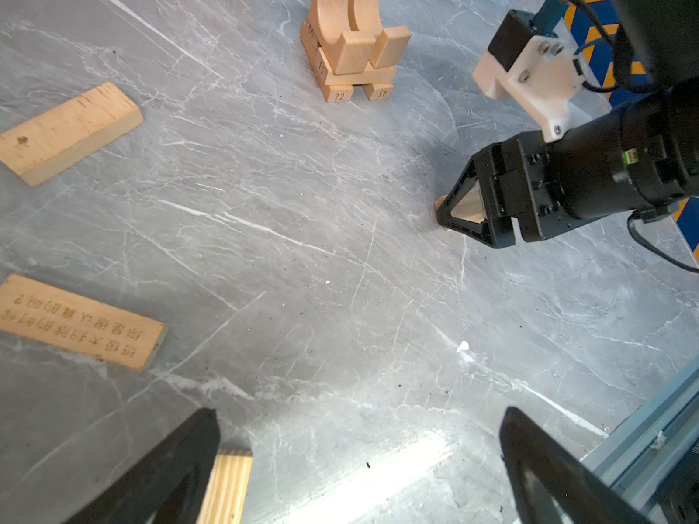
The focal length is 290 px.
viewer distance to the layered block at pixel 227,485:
0.160 metres
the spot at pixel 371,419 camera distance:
0.208 metres
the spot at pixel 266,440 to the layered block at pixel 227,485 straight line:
0.029 metres
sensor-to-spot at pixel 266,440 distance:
0.184 metres
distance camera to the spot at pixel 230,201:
0.218 metres
